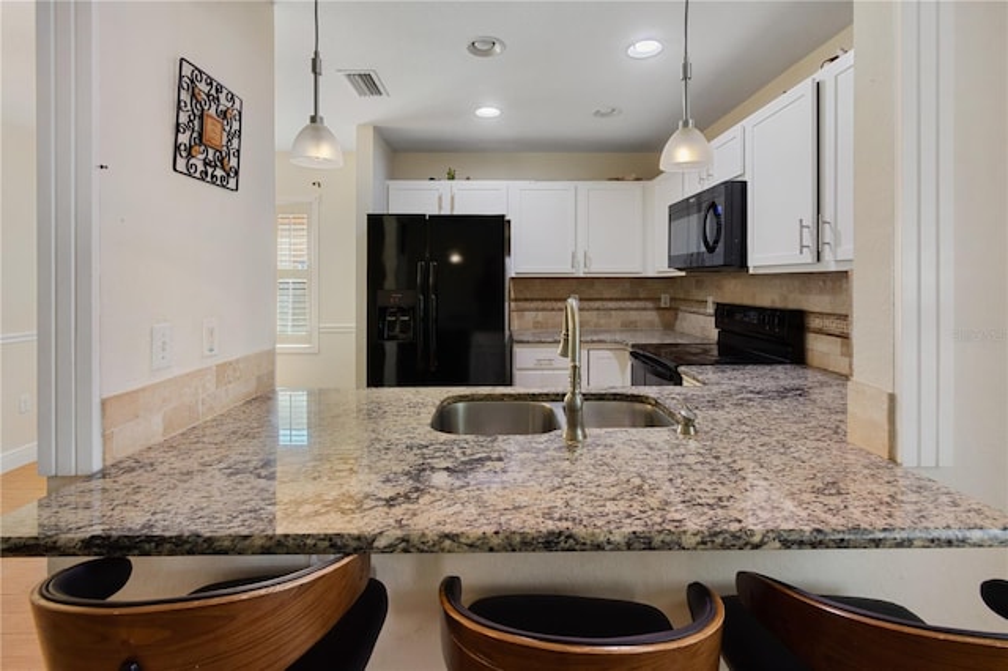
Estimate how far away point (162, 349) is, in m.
1.334
